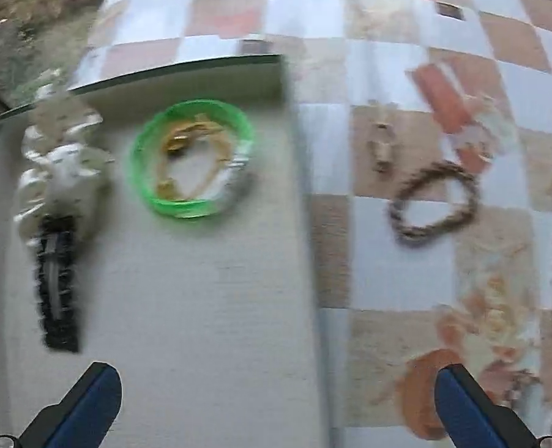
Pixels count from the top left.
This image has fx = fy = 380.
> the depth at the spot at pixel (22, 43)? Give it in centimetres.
144.5 centimetres
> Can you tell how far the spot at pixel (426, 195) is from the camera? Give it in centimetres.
22.0 centimetres
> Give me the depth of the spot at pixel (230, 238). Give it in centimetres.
21.3 centimetres
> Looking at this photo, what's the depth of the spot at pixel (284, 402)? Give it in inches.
7.3 inches
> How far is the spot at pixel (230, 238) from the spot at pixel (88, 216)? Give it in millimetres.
87 millimetres
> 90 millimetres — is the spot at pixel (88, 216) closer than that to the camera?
no
